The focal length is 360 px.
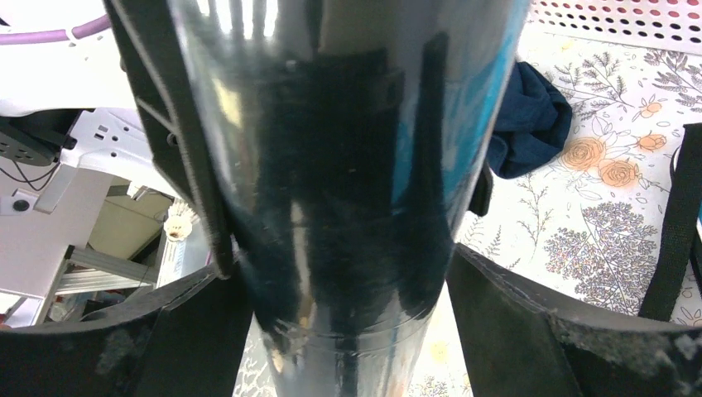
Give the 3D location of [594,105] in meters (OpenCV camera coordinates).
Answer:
(0.256, -0.103, 0.377)

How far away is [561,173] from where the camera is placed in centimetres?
37.0

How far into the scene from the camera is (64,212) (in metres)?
2.055

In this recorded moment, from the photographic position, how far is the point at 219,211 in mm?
81

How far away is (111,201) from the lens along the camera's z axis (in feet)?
8.929

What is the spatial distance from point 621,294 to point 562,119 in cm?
18.6

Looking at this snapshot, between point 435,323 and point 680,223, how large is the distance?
0.761 feet

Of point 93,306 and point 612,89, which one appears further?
point 93,306

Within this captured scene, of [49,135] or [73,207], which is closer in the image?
[49,135]

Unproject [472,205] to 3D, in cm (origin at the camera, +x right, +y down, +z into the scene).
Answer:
(3.5, 0.1, 10.5)

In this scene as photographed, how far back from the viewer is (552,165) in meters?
0.380

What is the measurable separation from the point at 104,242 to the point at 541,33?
320.6 centimetres

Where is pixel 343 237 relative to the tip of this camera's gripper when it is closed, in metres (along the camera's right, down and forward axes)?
(-0.001, -0.011, -0.073)

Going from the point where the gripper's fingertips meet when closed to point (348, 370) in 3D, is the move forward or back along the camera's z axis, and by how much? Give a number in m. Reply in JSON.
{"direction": "back", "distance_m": 0.041}

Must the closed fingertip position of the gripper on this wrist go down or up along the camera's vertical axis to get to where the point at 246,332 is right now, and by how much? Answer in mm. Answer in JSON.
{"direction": "down", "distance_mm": 29}

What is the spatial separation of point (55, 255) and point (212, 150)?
2.476m

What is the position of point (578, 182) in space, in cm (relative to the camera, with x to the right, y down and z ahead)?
(22.4, -2.0, 35.6)

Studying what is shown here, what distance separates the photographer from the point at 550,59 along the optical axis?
0.437 meters

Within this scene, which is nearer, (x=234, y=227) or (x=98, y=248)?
(x=234, y=227)

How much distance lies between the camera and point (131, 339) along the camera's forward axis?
6.5cm

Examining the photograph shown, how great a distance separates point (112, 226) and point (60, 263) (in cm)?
89.4

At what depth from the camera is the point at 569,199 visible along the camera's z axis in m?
0.354

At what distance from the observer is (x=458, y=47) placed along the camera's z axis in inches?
2.33

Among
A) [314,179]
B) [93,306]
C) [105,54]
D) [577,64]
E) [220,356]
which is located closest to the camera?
[314,179]

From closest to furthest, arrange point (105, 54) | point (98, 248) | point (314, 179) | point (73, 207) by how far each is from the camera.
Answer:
point (314, 179)
point (105, 54)
point (73, 207)
point (98, 248)

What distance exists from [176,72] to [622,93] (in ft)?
1.441

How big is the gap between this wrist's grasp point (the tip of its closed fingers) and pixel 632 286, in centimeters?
27.6
